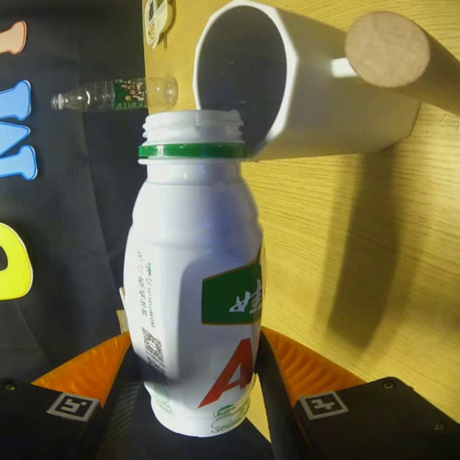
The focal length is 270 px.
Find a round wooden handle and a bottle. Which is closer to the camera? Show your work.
Round wooden handle: pixel (399, 60), depth ≈ 3.4 cm
Bottle: pixel (194, 271), depth ≈ 8.3 cm
Comparison: 3.4 < 8.3
Answer: round wooden handle
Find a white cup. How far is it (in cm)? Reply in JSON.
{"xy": [302, 91], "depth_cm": 7.1}
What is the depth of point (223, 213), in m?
0.086
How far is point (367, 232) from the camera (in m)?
0.158
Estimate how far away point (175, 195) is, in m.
0.085
